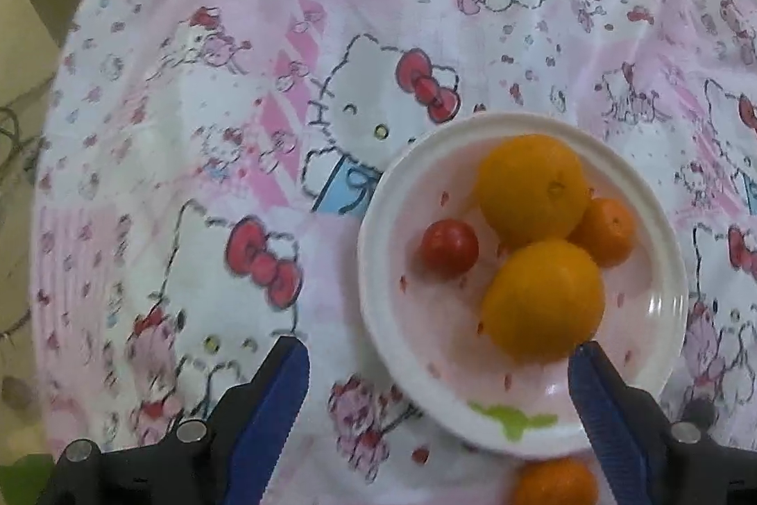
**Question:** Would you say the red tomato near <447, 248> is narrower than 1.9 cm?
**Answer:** nope

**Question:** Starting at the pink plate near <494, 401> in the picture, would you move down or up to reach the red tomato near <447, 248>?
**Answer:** up

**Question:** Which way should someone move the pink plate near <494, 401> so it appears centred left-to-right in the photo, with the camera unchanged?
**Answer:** left

